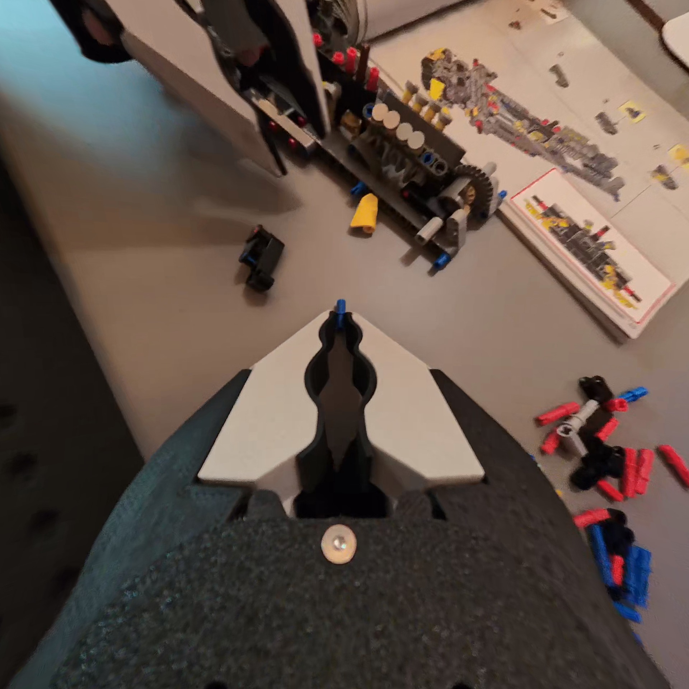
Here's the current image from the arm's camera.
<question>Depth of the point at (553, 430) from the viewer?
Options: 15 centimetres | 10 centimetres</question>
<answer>15 centimetres</answer>
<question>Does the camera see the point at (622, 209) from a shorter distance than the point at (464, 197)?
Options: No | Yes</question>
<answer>No</answer>
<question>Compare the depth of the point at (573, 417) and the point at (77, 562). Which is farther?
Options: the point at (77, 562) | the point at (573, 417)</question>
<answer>the point at (573, 417)</answer>
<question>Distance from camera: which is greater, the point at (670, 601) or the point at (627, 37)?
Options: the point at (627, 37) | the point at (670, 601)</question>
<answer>the point at (627, 37)</answer>
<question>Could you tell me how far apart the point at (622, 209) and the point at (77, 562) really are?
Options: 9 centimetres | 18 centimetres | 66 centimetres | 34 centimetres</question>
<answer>34 centimetres</answer>
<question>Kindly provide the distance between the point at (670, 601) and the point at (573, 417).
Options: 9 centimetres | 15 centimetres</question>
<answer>9 centimetres</answer>
